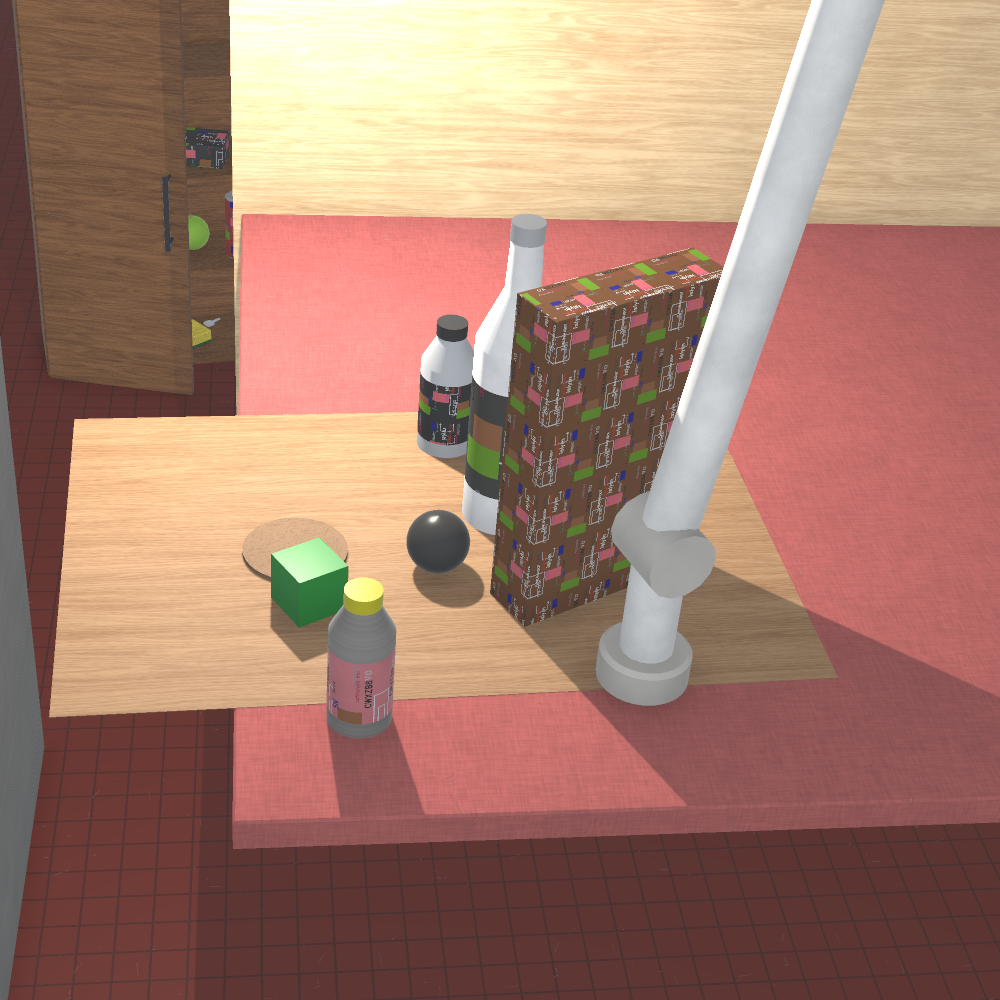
Measured point to point, the bottle seen at [445, 390] and the ball seen at [438, 541] are twenty centimetres apart.
The direct distance between the cube seen at [308, 581] and pixel [460, 473] works out to twenty-eight centimetres.
The actual distance between pixel [578, 480] and pixel [465, 413] is close to twenty-seven centimetres.
A string stretched from pixel [393, 630] to pixel [691, 370] would measure thirty centimetres.
